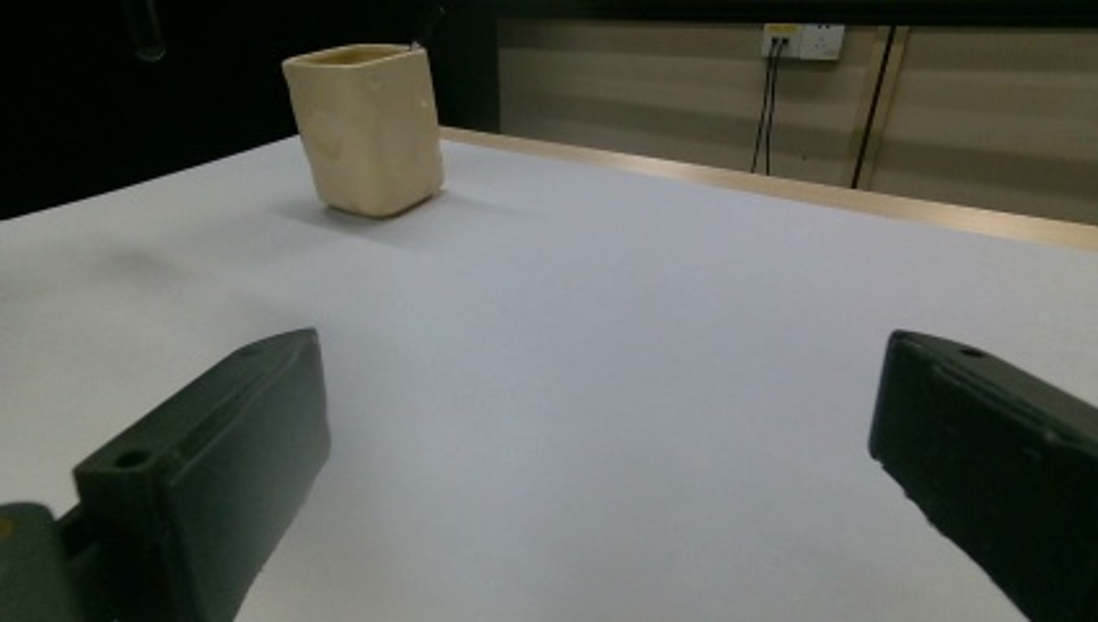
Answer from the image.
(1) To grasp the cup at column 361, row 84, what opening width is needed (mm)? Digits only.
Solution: 96
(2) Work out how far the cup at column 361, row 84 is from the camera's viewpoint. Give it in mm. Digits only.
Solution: 363
